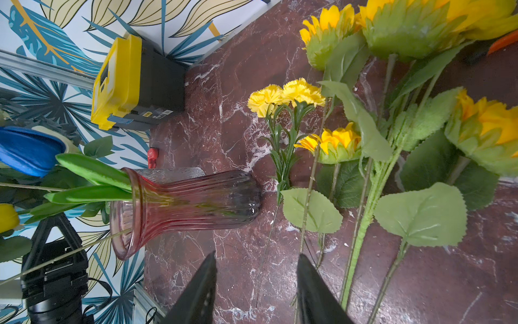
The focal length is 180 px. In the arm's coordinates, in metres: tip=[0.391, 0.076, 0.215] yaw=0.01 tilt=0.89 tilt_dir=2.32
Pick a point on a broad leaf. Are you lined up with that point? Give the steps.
Broad leaf: pixel (376, 149)
Going straight down, the gripper lands at: (350, 217)
Offset right in the image ≈ 0.045 m
Offset up in the image ≈ 0.075 m
Image right, in the arm's axes = (cos(yaw), sin(yaw)) = (cos(0.01), sin(0.01)) = (1.000, 0.010)
Image up, in the arm's axes = (-sin(yaw), cos(yaw)) = (-0.010, 1.000)
Move = offset right × image right + offset up × image up = 0.045 × (1.000, 0.010) + 0.075 × (-0.010, 1.000) = (0.044, 0.075) m
Target = tip + move = (0.391, 0.076) + (0.044, 0.075) = (0.435, 0.151) m
Length of the move = √(0.044² + 0.075²) = 0.087 m
Lined up (within 0.02 m)? 0.087 ≥ 0.02, so no
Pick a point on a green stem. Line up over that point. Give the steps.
Green stem: pixel (403, 247)
Going straight down, the gripper lands at: (350, 217)
Offset right in the image ≈ 0.057 m
Offset up in the image ≈ -0.024 m
Image right, in the arm's axes = (cos(yaw), sin(yaw)) = (cos(0.01), sin(0.01)) = (1.000, 0.010)
Image up, in the arm's axes = (-sin(yaw), cos(yaw)) = (-0.010, 1.000)
Move = offset right × image right + offset up × image up = 0.057 × (1.000, 0.010) + (-0.024) × (-0.010, 1.000) = (0.057, -0.023) m
Target = tip + move = (0.391, 0.076) + (0.057, -0.023) = (0.448, 0.053) m
Length of the move = √(0.057² + (-0.023)²) = 0.061 m
Lined up already (within 0.02 m)? 0.061 ≥ 0.02, so no
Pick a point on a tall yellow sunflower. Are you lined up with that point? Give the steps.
Tall yellow sunflower: pixel (324, 33)
Going straight down, the gripper lands at: (350, 217)
Offset right in the image ≈ 0.002 m
Offset up in the image ≈ 0.214 m
Image right, in the arm's axes = (cos(yaw), sin(yaw)) = (cos(0.01), sin(0.01)) = (1.000, 0.010)
Image up, in the arm's axes = (-sin(yaw), cos(yaw)) = (-0.010, 1.000)
Move = offset right × image right + offset up × image up = 0.002 × (1.000, 0.010) + 0.214 × (-0.010, 1.000) = (0.000, 0.214) m
Target = tip + move = (0.391, 0.076) + (0.000, 0.214) = (0.391, 0.290) m
Length of the move = √(0.000² + 0.214²) = 0.214 m
Lined up (within 0.02 m)? 0.214 ≥ 0.02, so no
